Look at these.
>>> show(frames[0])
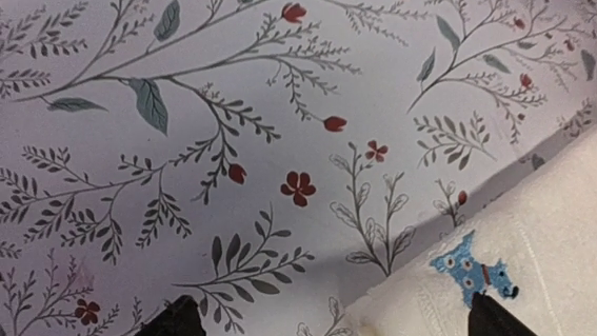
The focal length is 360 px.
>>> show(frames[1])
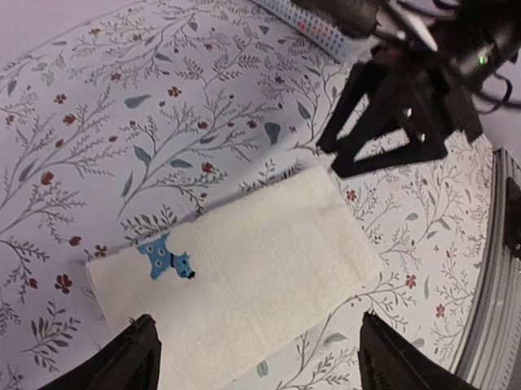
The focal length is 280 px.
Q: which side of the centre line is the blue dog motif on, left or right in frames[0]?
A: right
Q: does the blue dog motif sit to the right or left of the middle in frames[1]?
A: left
